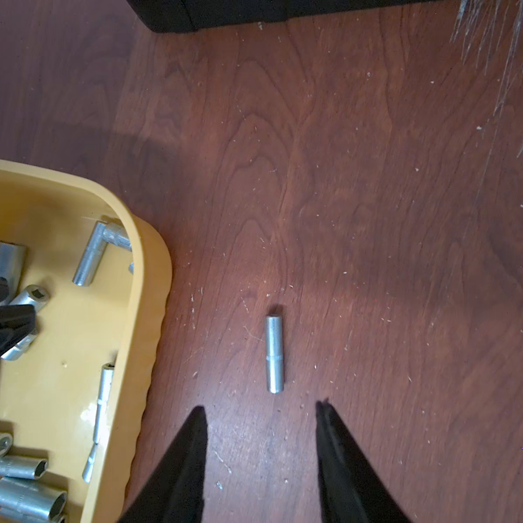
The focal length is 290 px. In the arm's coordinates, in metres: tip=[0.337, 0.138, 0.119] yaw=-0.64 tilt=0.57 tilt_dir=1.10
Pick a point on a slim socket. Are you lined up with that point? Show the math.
Slim socket: at (275, 353)
Where the gripper would land: (287, 354)
Gap right in the image: about -0.008 m
Gap up in the image: about 0.002 m
Image right, in the arm's axes = (cos(yaw), sin(yaw)) = (cos(-0.64), sin(-0.64)) = (0.802, -0.597)
Image up, in the arm's axes = (-sin(yaw), cos(yaw)) = (0.597, 0.802)
Move = gap right * image right + gap up * image up = -0.008 * (0.802, -0.597) + 0.002 * (0.597, 0.802) = (-0.005, 0.006) m
Target = tip + move = (0.337, 0.138) + (-0.005, 0.006) = (0.332, 0.144) m
Distance to move = sqrt((-0.005)^2 + 0.006^2) = 0.008 m
Lined up (within 0.02 m)? 0.008 < 0.02, so yes
